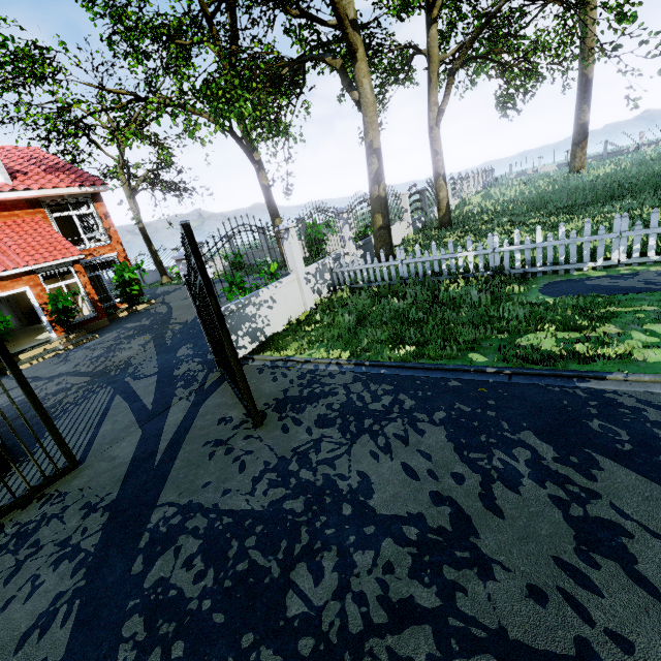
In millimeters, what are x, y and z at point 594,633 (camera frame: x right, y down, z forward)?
(1606, 1845, 2012)

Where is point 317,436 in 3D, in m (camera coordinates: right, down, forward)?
(-0.17, 1.41, 4.39)

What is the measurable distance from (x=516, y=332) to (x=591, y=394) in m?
1.87

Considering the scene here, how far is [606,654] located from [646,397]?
2890 mm

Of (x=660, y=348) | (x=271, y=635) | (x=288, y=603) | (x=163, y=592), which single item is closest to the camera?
(x=271, y=635)

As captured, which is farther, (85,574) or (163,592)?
(85,574)

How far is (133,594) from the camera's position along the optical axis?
9.61 ft

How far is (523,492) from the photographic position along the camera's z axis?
2979 millimetres

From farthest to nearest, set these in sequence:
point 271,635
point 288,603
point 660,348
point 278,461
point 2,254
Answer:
point 2,254
point 660,348
point 278,461
point 288,603
point 271,635

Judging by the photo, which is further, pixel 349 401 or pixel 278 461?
pixel 349 401

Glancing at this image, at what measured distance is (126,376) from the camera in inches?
328

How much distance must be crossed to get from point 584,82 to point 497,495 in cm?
3248

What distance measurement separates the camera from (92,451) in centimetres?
533

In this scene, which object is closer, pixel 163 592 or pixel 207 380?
pixel 163 592

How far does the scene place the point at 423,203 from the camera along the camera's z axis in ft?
63.4

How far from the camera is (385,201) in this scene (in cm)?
1153

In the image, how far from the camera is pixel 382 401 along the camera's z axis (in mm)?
4793

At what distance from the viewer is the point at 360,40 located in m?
10.5

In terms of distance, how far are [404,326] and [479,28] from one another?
1204 centimetres

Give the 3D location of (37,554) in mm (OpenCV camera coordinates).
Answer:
(-3203, 2446, 3615)

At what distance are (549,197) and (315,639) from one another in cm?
2091

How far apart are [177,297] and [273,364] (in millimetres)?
14083

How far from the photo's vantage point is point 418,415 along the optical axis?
4305mm
